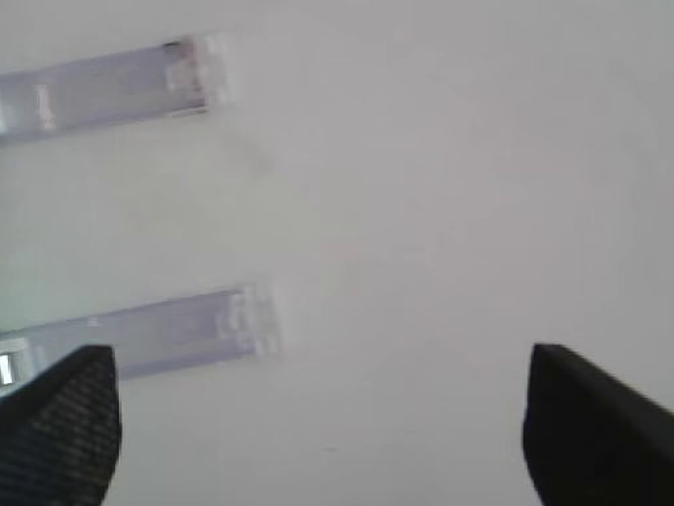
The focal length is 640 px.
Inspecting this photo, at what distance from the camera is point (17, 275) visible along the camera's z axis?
12.62 inches

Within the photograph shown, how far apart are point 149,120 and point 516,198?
0.184m

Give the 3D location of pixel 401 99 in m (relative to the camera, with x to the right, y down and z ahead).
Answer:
(0.031, -0.075, 0.318)

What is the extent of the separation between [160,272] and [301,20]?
143 mm

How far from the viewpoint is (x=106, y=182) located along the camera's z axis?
0.320m

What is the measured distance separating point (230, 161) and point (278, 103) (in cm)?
3.7

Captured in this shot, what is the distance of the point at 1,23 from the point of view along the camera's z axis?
0.322 metres

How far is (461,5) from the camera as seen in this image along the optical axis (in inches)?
12.54

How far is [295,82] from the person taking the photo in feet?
1.048

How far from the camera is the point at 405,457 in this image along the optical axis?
31.5 cm

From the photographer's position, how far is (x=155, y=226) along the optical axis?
320 millimetres

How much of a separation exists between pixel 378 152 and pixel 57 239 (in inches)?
6.52

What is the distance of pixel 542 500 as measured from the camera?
11.6cm

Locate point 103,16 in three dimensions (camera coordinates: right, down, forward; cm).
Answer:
(-11.6, -11.8, 32.1)

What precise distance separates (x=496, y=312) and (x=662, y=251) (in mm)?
84

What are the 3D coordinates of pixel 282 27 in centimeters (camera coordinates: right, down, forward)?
(-2.7, -11.2, 32.0)

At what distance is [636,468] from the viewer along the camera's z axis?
0.086m

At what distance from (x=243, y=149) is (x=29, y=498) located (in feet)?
0.809
